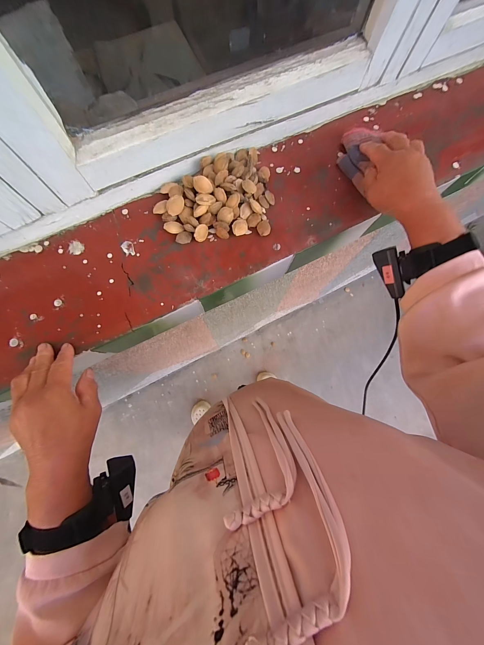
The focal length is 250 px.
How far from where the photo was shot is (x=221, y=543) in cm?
15.6

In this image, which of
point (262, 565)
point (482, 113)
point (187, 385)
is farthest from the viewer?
point (187, 385)

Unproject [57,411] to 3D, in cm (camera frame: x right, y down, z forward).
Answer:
(-18.6, 9.0, 24.9)

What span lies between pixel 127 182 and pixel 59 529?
0.398 meters

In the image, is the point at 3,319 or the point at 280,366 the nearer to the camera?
the point at 3,319

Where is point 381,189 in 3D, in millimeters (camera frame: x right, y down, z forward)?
(176, -169, 313)

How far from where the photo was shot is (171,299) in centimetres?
33.1

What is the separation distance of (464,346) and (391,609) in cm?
25.4

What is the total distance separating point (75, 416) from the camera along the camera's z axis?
0.259 meters

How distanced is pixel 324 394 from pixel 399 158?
1113 millimetres

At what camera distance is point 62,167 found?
277mm

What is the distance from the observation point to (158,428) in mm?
1200

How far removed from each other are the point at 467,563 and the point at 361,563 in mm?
54

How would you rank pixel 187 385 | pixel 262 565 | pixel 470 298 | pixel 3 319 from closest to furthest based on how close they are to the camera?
pixel 262 565
pixel 470 298
pixel 3 319
pixel 187 385

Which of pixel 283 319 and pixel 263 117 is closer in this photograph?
pixel 263 117

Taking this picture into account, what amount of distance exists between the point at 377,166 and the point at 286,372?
1.044 meters

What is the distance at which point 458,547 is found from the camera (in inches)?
5.23

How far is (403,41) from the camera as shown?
330 mm

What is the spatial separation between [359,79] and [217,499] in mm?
542

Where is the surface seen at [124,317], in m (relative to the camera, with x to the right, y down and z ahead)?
(-0.155, -0.006, 0.327)

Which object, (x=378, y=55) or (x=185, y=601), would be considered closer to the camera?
(x=185, y=601)

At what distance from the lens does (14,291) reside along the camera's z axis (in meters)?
0.332

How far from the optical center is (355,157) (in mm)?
362
